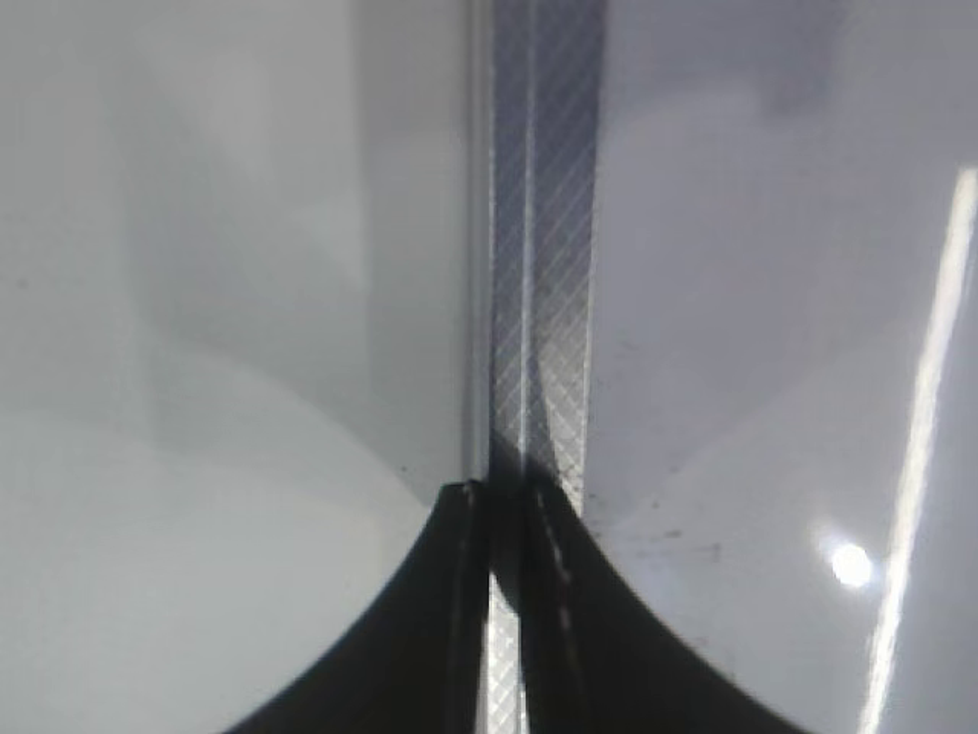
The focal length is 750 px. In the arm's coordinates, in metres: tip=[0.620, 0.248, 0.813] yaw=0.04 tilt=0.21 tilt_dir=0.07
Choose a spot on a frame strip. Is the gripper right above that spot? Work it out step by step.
Frame strip: at (543, 230)
Spot straight below the gripper: (476, 481)
Gap right in the image ~ 0.012 m
Gap up in the image ~ 0.049 m
Image right, in the arm's axes = (cos(yaw), sin(yaw)) = (cos(0.04), sin(0.04)) = (0.999, 0.040)
Image up, in the arm's axes = (-sin(yaw), cos(yaw)) = (-0.040, 0.999)
Move = gap right * image right + gap up * image up = 0.012 * (0.999, 0.040) + 0.049 * (-0.040, 0.999) = (0.010, 0.049) m
Goal = tip + move = (0.620, 0.248) + (0.010, 0.049) = (0.630, 0.297) m
Distance to move = sqrt(0.010**2 + 0.049**2) = 0.050 m
Lined up (within 0.02 m)? 0.050 >= 0.02, so no
